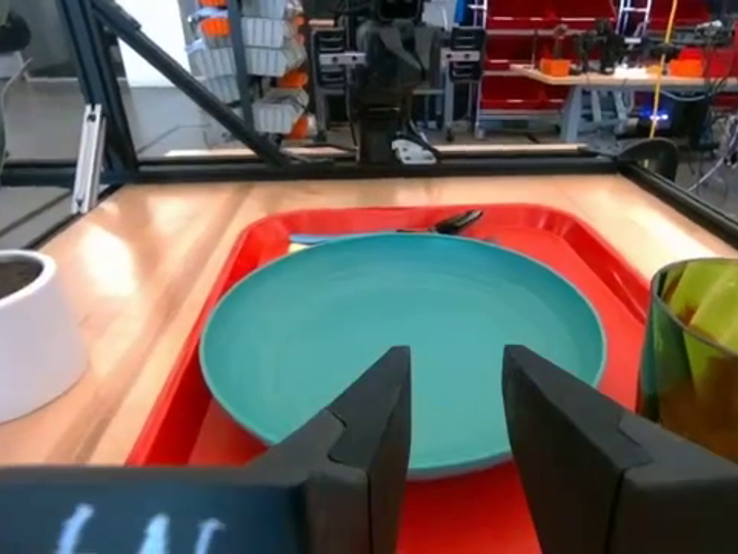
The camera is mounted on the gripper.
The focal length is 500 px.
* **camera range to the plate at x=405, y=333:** 36.7cm.
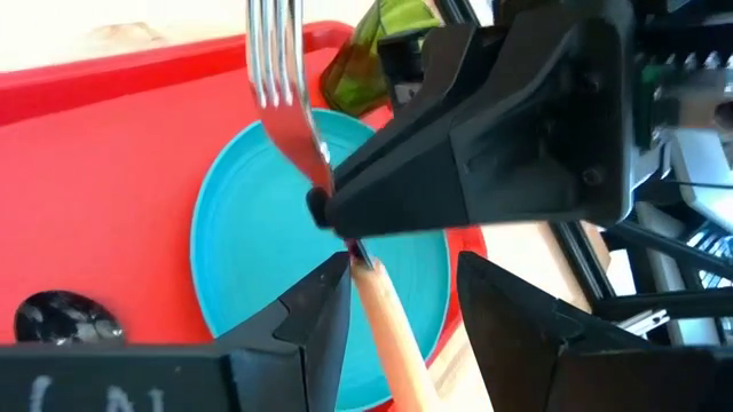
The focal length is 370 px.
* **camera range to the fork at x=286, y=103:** 7.7cm.
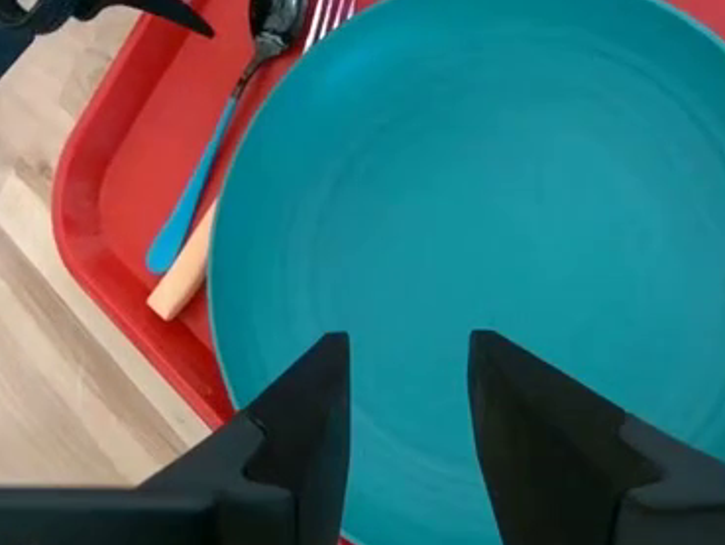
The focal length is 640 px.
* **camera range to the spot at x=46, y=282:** 41.5cm.
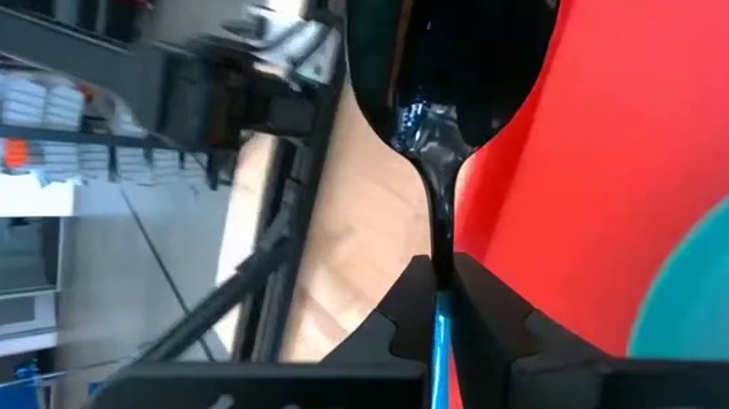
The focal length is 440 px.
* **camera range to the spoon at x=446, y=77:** 9.2cm.
